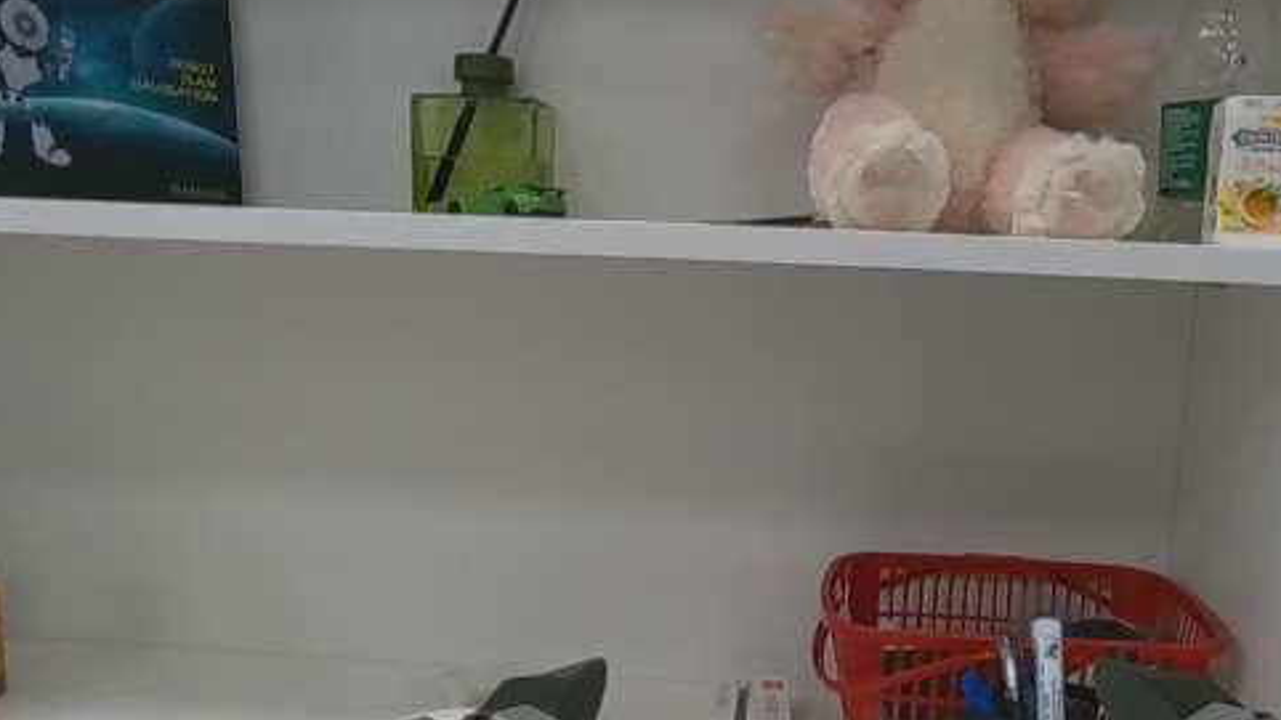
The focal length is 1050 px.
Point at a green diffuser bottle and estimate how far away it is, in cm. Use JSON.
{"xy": [485, 144], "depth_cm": 72.3}
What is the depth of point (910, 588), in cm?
78.6
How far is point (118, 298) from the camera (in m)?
0.797
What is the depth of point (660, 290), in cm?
77.2
